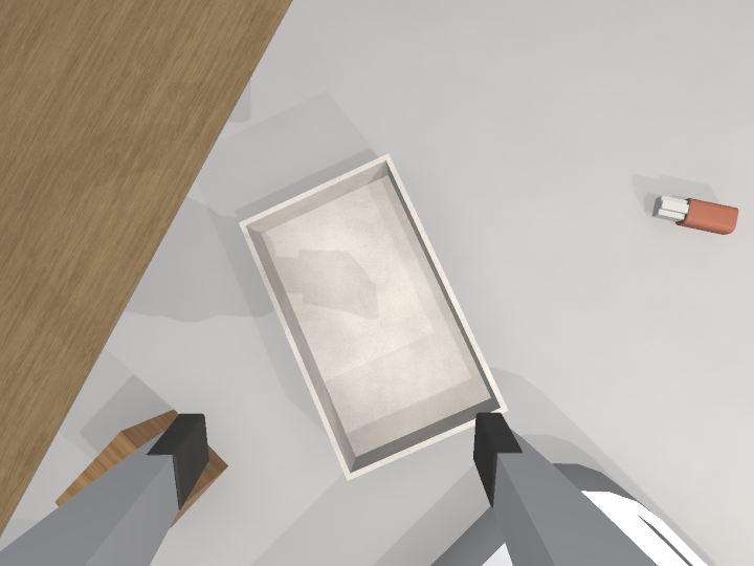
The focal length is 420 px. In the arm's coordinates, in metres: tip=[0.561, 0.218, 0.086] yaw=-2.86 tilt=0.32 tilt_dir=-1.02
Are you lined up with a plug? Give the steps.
Plug: at (696, 214)
Where the gripper would land: (370, 383)
Gap right in the picture: about 0.192 m
Gap up in the picture: about 0.100 m
Picture right, in the arm's axes = (cos(yaw), sin(yaw)) = (cos(-2.86), sin(-2.86)) = (-0.961, -0.278)
Picture up, in the arm's axes = (-sin(yaw), cos(yaw)) = (0.278, -0.961)
Move = gap right * picture right + gap up * picture up = 0.192 * (-0.961, -0.278) + 0.100 * (0.278, -0.961) = (-0.157, -0.149) m
Target = tip + move = (0.561, 0.218) + (-0.157, -0.149) = (0.404, 0.069) m
Length of the move = sqrt((-0.157)^2 + (-0.149)^2) = 0.216 m
Lined up (within 0.02 m)? 0.216 >= 0.02, so no
